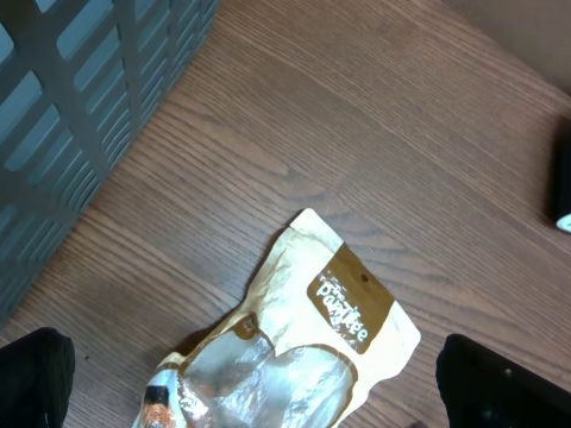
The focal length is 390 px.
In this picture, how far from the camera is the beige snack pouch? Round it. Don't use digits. Twenty-nine centimetres.
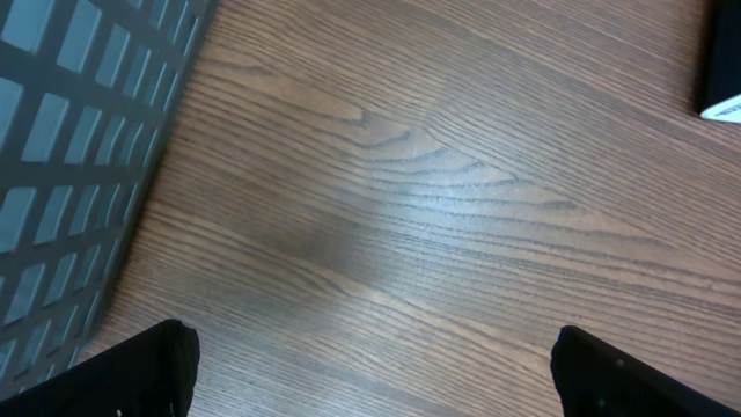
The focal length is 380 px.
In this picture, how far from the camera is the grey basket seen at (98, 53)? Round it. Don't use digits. Fifteen centimetres.
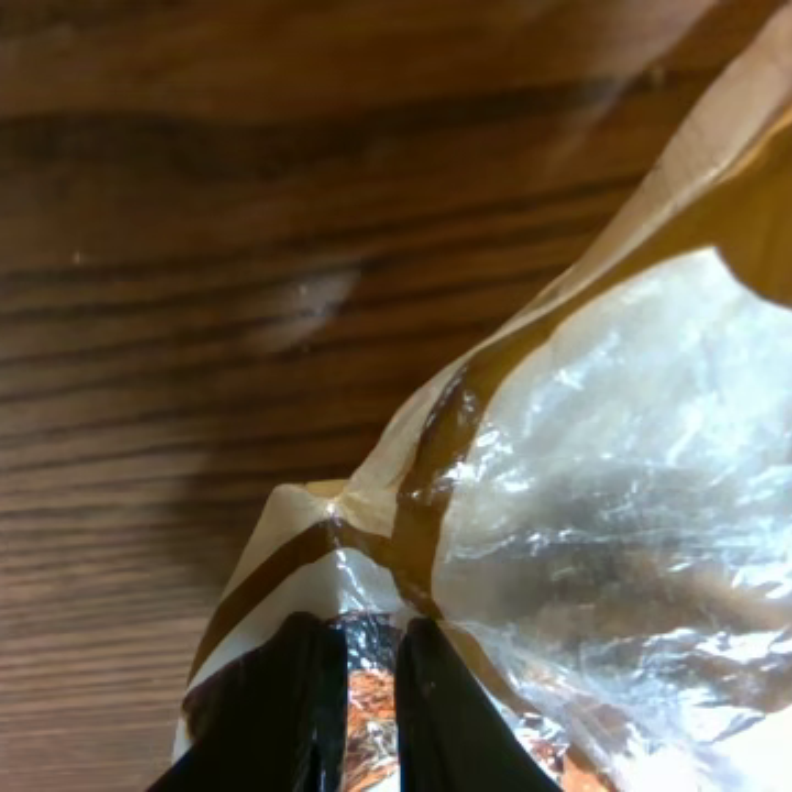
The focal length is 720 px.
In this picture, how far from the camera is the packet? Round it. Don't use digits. Nine centimetres.
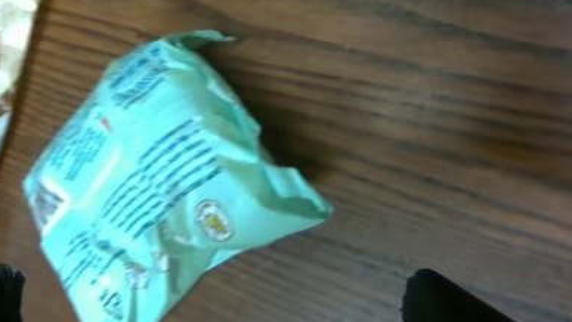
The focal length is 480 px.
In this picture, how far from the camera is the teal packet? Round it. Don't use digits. Fourteen centimetres.
